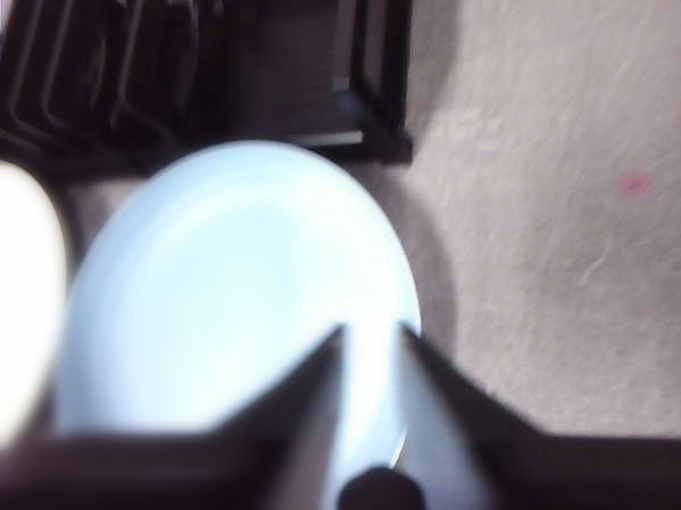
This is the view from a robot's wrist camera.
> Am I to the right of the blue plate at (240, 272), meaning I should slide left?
yes
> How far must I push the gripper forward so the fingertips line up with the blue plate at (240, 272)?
about 13.2 cm
